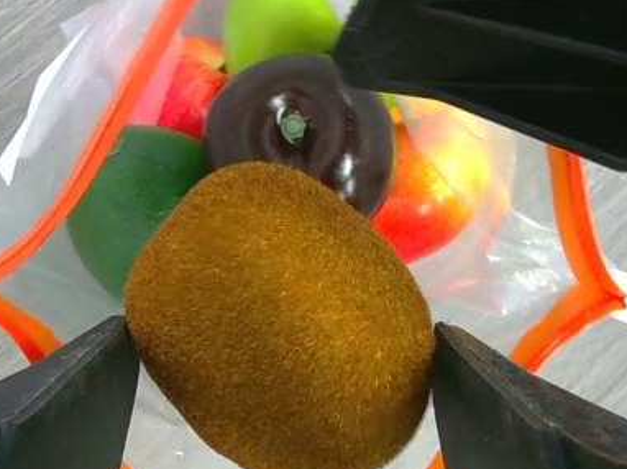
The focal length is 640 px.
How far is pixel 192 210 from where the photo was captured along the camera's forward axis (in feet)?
0.438

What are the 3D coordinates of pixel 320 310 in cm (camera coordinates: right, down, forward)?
(0.1, 1.5, 12.4)

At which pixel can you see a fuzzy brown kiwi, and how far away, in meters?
(284,323), 0.124 meters

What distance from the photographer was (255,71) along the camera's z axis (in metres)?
0.209

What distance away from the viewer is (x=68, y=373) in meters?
0.104

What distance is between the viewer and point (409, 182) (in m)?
0.247

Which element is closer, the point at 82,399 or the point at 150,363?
the point at 82,399

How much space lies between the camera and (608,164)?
0.376 ft

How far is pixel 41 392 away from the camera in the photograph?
9.5 cm

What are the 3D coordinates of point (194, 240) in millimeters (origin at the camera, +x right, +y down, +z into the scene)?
(-24, 1, 130)

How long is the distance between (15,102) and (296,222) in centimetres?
26.0

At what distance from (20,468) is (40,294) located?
0.869ft

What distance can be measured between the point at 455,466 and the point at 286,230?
0.057 metres

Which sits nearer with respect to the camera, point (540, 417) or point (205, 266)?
point (540, 417)

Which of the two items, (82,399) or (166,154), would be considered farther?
(166,154)

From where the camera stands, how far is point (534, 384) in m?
0.104

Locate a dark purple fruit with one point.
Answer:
[309, 125]

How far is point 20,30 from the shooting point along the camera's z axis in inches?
13.14
